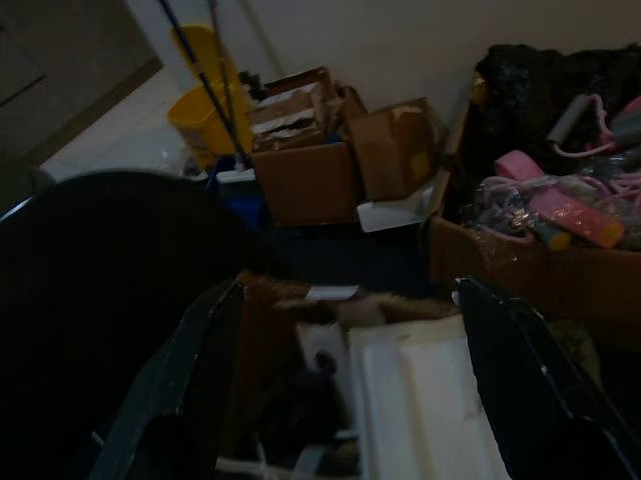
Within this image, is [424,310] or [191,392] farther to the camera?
[424,310]

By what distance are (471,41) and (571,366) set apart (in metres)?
0.982

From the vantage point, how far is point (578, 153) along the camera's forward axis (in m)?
0.701

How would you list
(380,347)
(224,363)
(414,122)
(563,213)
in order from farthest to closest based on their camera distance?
(414,122) > (563,213) > (380,347) > (224,363)

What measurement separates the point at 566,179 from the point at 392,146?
38.4 cm

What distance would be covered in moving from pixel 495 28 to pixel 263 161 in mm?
611

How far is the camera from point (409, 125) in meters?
0.979

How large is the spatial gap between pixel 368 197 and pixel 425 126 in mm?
228

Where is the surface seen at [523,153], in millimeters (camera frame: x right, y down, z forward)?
(348, -151, 718)

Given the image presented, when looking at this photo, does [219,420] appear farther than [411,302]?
No

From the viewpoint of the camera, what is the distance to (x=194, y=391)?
0.071m

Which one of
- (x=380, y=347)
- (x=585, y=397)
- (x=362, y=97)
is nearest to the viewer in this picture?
(x=585, y=397)

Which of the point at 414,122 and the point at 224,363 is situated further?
the point at 414,122

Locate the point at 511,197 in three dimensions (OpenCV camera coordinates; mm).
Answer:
(298, -67, 654)

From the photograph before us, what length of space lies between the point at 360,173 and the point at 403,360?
76.8cm

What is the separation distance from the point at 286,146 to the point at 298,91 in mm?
139

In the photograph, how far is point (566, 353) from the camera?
0.242 ft

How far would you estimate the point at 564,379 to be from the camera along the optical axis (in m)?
0.069

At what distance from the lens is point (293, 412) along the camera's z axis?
15.97 inches

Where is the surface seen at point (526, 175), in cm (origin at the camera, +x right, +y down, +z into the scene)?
(33.5, -10.6, 68.0)

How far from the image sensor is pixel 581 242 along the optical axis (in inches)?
24.67

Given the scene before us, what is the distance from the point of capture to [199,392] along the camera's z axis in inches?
2.88

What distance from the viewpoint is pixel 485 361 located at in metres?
0.095
